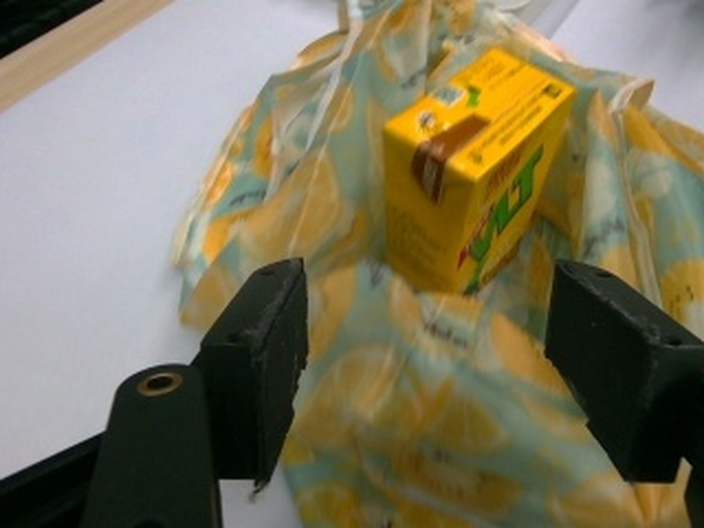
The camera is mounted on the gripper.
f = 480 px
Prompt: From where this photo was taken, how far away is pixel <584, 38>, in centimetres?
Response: 35.6 cm

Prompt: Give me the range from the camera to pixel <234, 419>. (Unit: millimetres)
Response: 72 mm

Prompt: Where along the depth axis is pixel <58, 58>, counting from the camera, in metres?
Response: 0.391 m

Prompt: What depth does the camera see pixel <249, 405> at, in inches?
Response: 2.8 in

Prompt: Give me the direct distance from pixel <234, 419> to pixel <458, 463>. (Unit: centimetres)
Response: 8.9 cm

